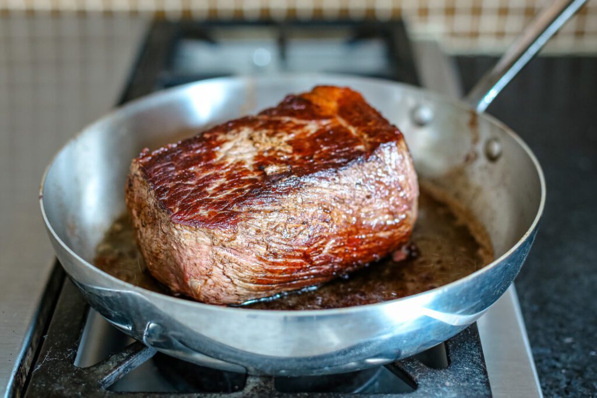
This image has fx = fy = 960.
- which farther the seared meat or the surface at (547, 17): The surface at (547, 17)
- the surface at (171, 198) camera depth: 518 mm
- viewer distance to the surface at (260, 101): 700 mm
- spatial distance the surface at (260, 101) to the seared meat @ (274, 198): 193 mm
- viewer distance to the surface at (306, 164): 542 mm
- the surface at (171, 198) ↔ the surface at (547, 17) distance: 272 mm
